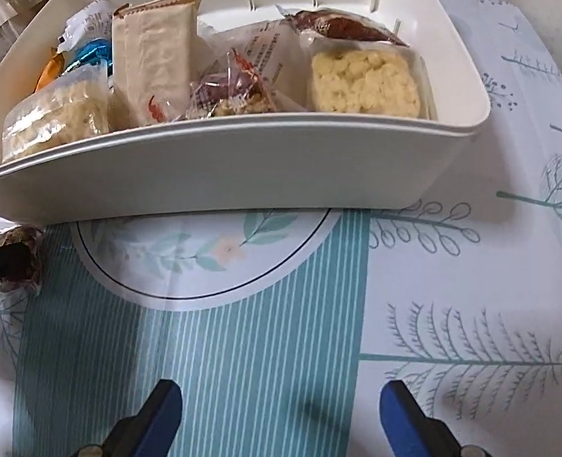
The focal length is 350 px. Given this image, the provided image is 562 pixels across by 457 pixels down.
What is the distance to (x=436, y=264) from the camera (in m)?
0.185

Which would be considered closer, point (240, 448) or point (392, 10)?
point (240, 448)

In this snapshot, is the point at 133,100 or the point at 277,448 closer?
the point at 277,448

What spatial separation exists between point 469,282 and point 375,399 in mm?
88

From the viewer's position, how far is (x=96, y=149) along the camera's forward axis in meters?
0.131

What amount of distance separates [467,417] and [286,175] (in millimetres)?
161

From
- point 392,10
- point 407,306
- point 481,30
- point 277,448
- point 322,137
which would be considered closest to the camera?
point 322,137

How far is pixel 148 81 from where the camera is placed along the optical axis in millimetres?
176

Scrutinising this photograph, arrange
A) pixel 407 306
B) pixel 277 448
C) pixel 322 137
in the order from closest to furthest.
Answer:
pixel 322 137 → pixel 277 448 → pixel 407 306

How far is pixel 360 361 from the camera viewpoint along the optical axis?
16.8 centimetres

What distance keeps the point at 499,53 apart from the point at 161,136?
1.063ft

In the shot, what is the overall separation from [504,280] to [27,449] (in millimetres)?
343

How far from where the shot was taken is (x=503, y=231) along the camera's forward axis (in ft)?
0.623

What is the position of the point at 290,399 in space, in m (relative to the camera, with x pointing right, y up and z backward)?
(0.005, -0.088, -0.163)

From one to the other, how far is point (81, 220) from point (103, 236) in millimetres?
28

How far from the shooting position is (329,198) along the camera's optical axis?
0.184 m

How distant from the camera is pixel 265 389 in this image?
167 mm

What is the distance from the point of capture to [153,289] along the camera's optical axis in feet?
0.639

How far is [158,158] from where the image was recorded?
0.473ft

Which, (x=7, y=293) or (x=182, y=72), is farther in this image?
(x=7, y=293)

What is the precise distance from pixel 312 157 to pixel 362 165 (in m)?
0.023

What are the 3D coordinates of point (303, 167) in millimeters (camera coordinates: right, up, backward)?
(10, 28, -153)

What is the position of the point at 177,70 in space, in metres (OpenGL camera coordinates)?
(-0.056, 0.090, -0.172)
